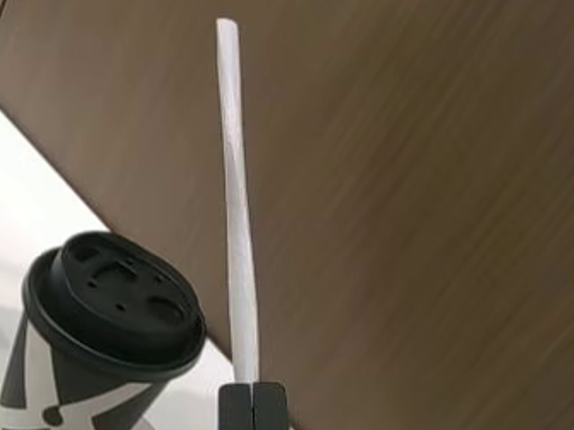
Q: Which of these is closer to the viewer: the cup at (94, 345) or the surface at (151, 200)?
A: cup at (94, 345)
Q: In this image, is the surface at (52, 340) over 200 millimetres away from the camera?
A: Yes
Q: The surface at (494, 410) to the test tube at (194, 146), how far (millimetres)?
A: Not found
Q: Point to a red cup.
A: Can't see any red cup
